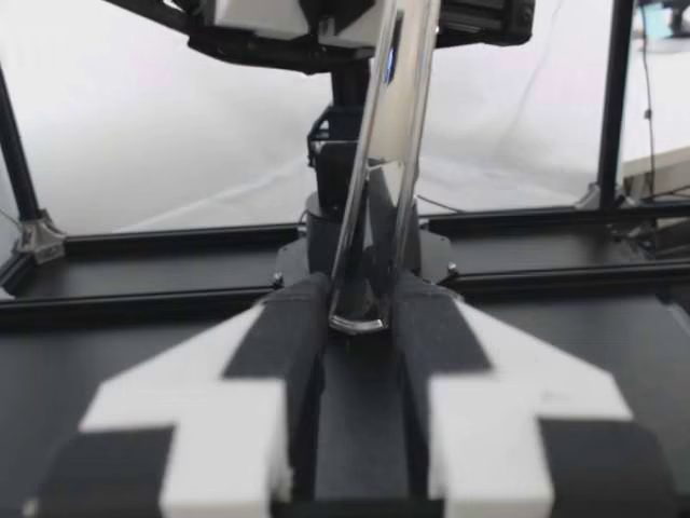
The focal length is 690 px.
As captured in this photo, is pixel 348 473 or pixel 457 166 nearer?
pixel 348 473

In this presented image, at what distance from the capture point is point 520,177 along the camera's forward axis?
95.9 centimetres

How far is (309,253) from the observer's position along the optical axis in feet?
2.368

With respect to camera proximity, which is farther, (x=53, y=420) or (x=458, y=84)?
(x=458, y=84)

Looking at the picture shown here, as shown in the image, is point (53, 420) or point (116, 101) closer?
point (53, 420)

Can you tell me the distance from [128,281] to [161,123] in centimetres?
24.1

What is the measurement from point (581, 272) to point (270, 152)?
18.90 inches

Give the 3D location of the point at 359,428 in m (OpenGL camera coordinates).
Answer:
(-0.005, -0.137, -0.545)

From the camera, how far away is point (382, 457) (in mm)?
514

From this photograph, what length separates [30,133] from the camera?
2.840 feet

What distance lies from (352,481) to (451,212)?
47.9 cm

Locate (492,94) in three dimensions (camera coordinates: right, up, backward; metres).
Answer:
(0.170, 0.218, -0.928)

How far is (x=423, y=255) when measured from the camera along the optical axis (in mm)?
754

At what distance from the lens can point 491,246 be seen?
815mm

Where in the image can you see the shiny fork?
(380,163)

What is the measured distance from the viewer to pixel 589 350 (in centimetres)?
62.1

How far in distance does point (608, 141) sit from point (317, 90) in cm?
40.1

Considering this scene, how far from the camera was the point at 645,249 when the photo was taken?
785mm
